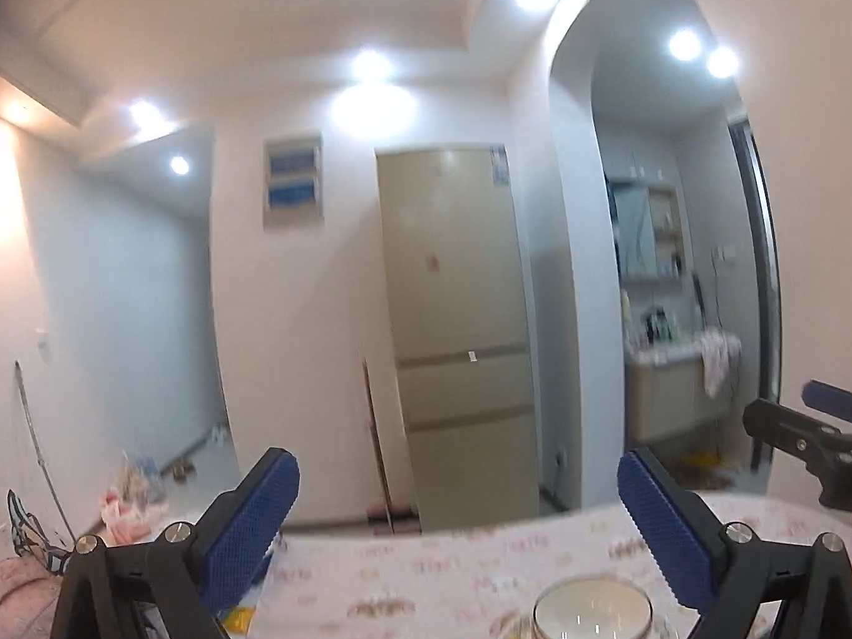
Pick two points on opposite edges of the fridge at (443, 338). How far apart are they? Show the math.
Real size ≈ 51.0 cm
Endpoints: (394, 344), (528, 330)
Size in the image = sqrt((528 - 394)^2 + (344 - 330)^2) = 135 px
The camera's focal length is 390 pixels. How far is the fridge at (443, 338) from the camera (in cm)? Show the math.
Distance = focal length * real size / size in the image = 390 * 51.0 / 135 = 147.3 cm
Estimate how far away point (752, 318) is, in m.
1.77
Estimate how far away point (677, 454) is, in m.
2.27
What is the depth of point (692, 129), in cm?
195.0
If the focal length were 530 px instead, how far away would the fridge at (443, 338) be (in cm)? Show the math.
Distance = focal length * real size / size in the image = 530 * 51.0 / 135 = 200.2 cm
